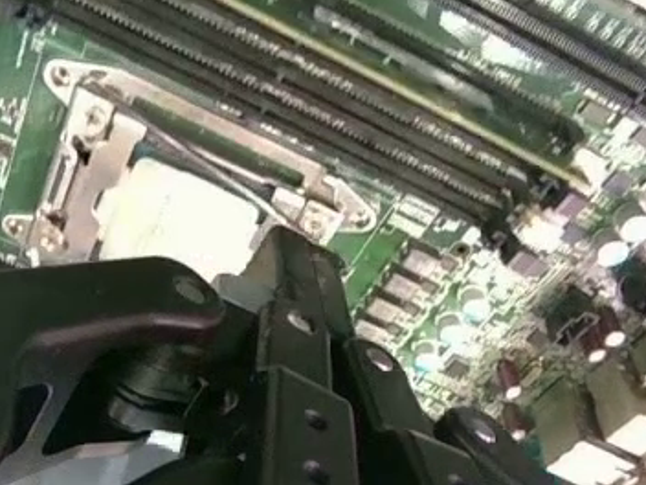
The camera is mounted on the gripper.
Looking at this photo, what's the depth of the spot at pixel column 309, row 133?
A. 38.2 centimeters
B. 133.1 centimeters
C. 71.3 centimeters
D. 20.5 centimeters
D
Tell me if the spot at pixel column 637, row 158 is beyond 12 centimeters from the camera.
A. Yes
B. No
A
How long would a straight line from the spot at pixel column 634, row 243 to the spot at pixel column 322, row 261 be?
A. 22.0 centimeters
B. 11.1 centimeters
B
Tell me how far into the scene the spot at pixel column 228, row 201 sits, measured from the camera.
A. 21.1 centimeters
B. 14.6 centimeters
A
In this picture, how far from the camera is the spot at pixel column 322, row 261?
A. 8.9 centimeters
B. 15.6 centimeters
B
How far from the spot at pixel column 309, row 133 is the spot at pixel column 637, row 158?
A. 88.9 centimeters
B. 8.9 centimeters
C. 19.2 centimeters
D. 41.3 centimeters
B
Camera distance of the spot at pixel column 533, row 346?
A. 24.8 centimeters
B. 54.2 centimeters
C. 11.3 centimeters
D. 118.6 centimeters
A
